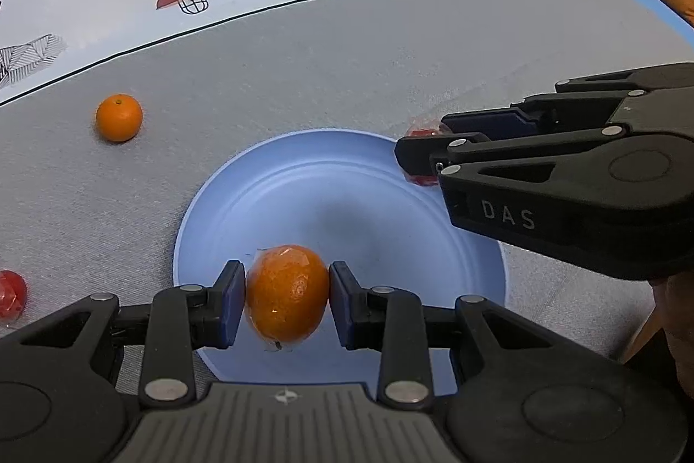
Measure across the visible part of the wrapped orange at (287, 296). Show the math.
True span: about 3.8 cm
Edge pixels: (285, 345), (290, 244)
Apparent span = sqrt((290 - 285)^2 + (345 - 244)^2) = 101 px
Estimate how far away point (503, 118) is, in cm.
16.9
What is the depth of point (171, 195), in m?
0.281
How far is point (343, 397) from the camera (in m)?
0.059
